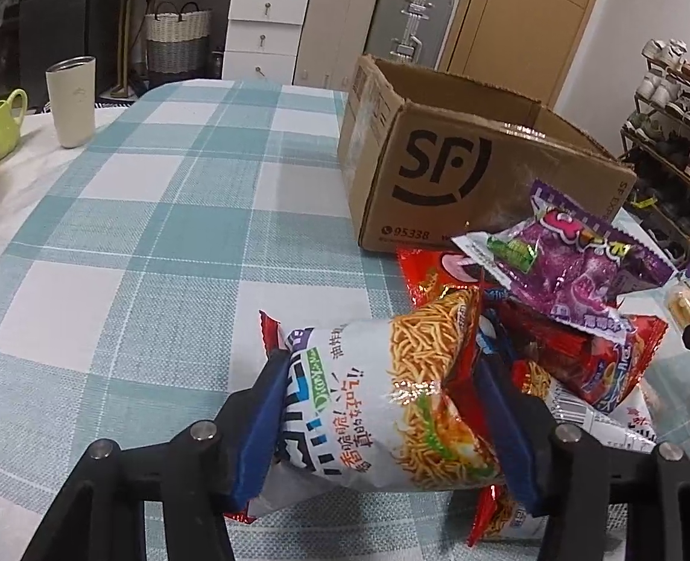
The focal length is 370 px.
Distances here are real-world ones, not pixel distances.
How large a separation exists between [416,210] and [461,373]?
0.218 meters

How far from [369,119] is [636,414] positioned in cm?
32.2

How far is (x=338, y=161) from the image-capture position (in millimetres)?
443

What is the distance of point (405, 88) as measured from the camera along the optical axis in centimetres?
41.0

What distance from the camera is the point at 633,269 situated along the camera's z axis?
185mm

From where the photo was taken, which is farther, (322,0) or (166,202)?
(322,0)

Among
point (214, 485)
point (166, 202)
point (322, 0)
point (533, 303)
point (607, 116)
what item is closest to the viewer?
point (214, 485)

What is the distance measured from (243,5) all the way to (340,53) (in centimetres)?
65.0

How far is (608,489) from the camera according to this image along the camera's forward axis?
4.8cm

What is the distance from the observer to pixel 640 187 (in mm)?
1804

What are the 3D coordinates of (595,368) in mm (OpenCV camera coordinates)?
(134, 50, 165)

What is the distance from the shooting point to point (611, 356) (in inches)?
6.33

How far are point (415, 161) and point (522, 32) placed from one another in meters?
3.470

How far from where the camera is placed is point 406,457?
94 millimetres

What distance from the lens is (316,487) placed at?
103 mm

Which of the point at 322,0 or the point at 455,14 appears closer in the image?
the point at 322,0

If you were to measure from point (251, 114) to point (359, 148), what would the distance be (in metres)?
0.270

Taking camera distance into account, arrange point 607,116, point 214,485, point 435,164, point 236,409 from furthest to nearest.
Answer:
point 607,116 → point 435,164 → point 236,409 → point 214,485

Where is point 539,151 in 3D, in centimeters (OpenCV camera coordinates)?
(16.1, -10.8, 26.7)

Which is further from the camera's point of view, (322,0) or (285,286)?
(322,0)

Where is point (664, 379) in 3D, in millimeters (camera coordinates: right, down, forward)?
(317, 108, 261)

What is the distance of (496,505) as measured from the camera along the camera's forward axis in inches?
6.42

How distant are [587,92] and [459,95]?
3.425m
